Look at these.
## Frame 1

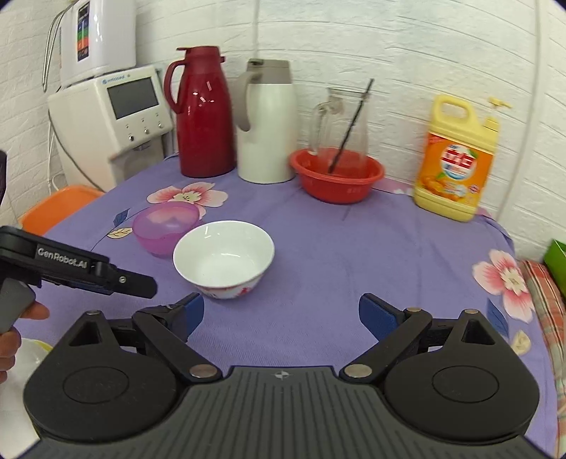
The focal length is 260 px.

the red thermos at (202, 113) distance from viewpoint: 0.515 m
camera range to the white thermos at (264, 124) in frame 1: 0.477 m
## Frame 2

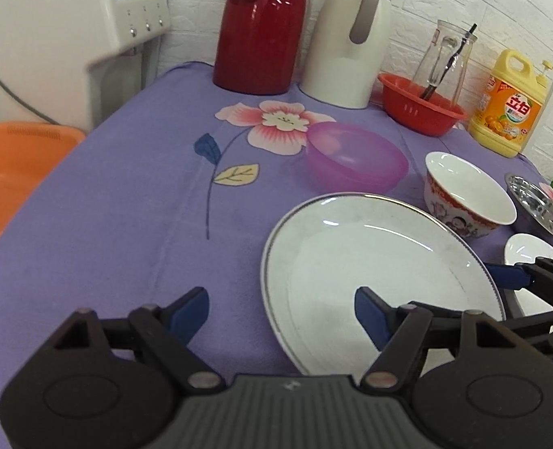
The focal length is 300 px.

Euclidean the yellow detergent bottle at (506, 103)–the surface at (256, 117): 0.534 m
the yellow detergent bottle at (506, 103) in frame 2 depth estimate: 0.466 m
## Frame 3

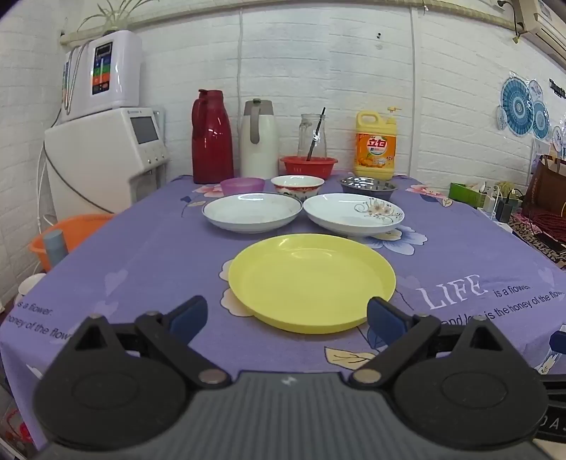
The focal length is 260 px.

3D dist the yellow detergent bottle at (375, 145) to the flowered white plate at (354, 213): 0.454 m
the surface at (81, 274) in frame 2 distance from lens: 0.167 m
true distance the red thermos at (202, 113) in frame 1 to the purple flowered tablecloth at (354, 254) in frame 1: 0.426 m
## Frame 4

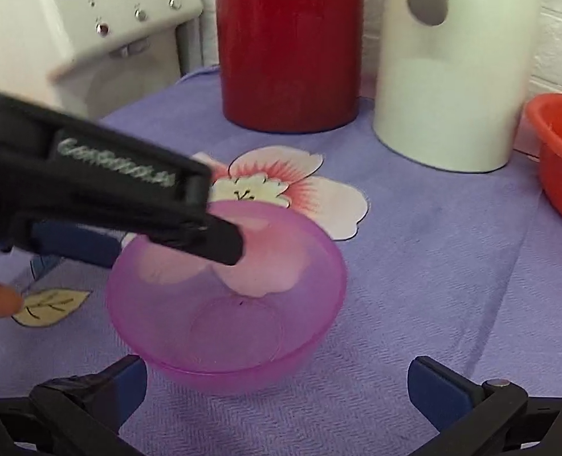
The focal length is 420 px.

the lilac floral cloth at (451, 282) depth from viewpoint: 0.229 m
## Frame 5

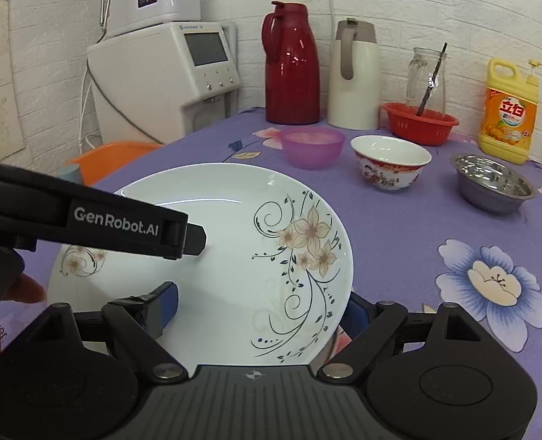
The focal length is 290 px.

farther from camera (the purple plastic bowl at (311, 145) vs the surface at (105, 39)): the surface at (105, 39)
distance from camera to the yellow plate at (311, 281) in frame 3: 0.299 m
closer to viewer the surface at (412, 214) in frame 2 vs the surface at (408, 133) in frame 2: the surface at (412, 214) in frame 2
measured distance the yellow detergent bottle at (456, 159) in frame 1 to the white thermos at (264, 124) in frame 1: 0.373 m
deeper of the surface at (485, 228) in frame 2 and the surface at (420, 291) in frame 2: the surface at (485, 228) in frame 2
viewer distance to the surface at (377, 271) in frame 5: 0.244 m
